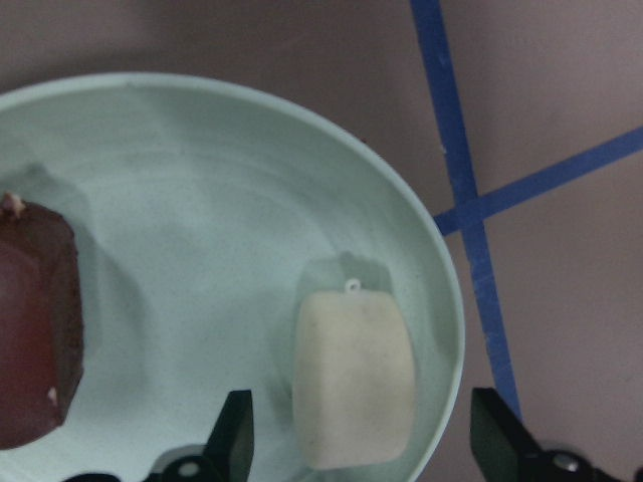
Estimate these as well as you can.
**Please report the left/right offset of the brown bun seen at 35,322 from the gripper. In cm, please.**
For the fingers to line up with the brown bun seen at 35,322, the hand should shift 8.4 centimeters to the left.

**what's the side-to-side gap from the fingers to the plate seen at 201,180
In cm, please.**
The left/right gap between the gripper fingers and the plate seen at 201,180 measures 5.1 centimeters to the left.

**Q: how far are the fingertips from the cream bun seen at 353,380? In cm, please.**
The straight-line distance between the gripper tips and the cream bun seen at 353,380 is 2.0 centimeters.

